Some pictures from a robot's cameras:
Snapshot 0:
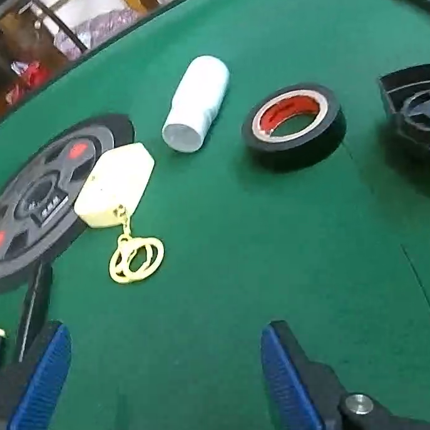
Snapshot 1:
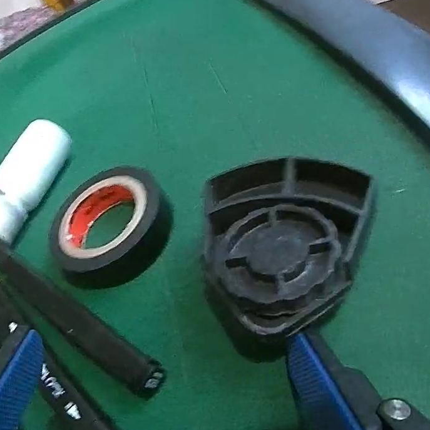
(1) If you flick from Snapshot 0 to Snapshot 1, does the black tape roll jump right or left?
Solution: left
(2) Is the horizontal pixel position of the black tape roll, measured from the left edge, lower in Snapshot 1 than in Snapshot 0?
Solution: yes
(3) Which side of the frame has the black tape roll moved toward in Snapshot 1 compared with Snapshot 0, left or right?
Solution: left
